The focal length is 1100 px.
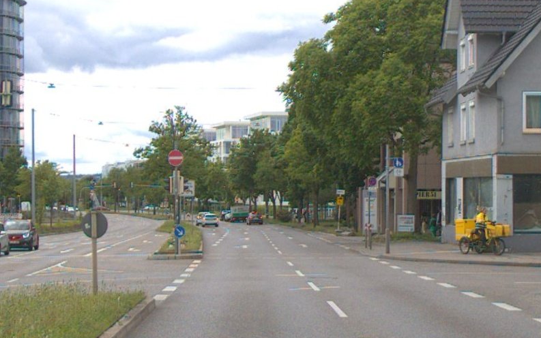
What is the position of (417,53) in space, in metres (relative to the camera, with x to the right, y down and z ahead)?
(7.75, -5.77, 57.96)

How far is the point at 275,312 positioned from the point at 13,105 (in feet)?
82.1

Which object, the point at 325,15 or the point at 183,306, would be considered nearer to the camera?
the point at 183,306

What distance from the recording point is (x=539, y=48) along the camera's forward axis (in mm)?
41996

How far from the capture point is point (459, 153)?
49183 mm

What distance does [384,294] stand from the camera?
21457mm

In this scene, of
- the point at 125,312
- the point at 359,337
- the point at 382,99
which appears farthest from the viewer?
the point at 382,99

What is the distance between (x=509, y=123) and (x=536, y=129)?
107 centimetres

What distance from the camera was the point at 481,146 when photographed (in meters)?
44.7

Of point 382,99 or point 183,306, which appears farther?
point 382,99

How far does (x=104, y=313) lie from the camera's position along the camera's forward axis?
581 inches

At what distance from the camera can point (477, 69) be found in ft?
149

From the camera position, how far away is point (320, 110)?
6004cm

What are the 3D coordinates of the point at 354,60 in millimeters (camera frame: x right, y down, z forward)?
(4485, -5506, 58893)

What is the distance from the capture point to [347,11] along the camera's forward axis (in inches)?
2443

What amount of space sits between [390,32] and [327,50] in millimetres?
3954

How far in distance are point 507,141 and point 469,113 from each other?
5.32 meters

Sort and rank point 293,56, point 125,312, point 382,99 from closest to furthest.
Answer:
point 125,312 < point 382,99 < point 293,56

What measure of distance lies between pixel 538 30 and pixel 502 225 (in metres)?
7.36

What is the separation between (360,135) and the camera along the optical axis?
58.5m

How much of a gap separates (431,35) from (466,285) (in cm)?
3387

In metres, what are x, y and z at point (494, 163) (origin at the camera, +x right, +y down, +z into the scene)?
(8.62, -0.20, 42.28)

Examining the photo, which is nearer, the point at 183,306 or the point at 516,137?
the point at 183,306
